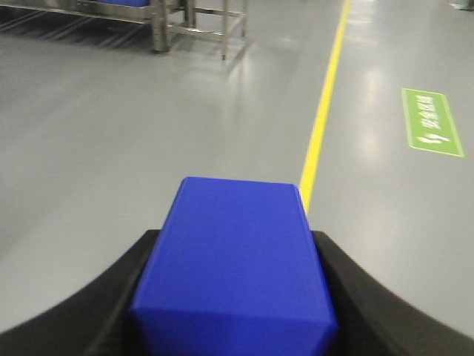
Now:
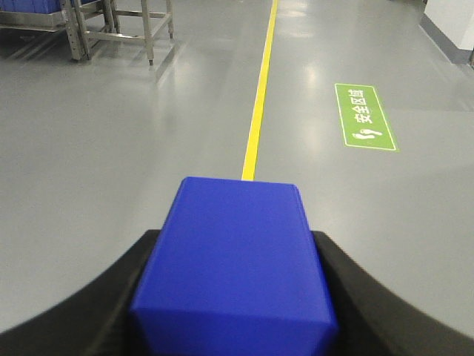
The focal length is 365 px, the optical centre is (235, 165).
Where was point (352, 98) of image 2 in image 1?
[420, 103]
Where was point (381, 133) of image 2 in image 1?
[448, 139]
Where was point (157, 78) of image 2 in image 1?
[228, 72]
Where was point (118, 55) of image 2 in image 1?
[194, 49]
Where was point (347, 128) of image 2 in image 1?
[413, 131]
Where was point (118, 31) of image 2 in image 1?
[195, 27]
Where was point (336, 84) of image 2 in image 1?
[404, 90]
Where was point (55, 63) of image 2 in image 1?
[138, 53]
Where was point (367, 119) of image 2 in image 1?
[434, 125]
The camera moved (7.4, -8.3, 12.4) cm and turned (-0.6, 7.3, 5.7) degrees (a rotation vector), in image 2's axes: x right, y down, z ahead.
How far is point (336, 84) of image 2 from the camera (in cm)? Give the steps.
In image 1: (404, 90)
Lens distortion: small
Without the rotation = (404, 90) rotated by (0.6, -7.3, -5.7) degrees = (343, 76)
Disparity in y = 76 − 84 = -8 px, too small to triangulate
Depth ≈ 251.8 cm
